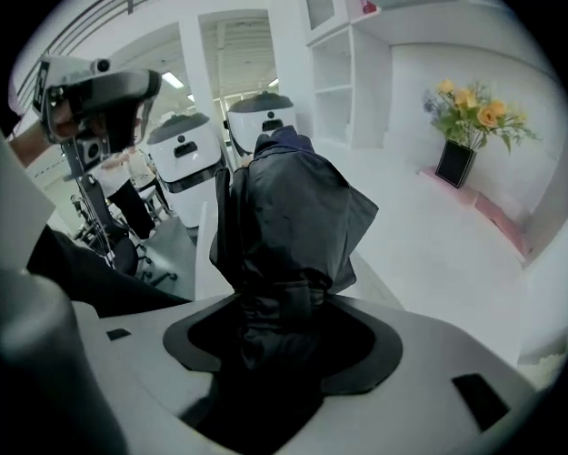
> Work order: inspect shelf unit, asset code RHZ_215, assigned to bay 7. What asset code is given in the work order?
The asset code is RHZ_215.
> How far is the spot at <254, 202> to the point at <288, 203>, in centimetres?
2.4 centimeters or so.
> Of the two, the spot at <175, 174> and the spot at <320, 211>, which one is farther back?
The spot at <175, 174> sits farther back.
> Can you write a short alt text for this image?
Fisheye view of a bundle of black fabric in front of the camera, with yellow flowers in a black vase on a white surface to the right.
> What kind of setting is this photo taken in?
It is a bright indoor room with white walls, white shelving and a white counter.
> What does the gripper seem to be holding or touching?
A bundle of black fabric
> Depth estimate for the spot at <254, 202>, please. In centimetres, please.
The spot at <254, 202> sits about 9.8 centimeters away.
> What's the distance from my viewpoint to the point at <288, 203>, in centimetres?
9.8 centimeters from the camera.
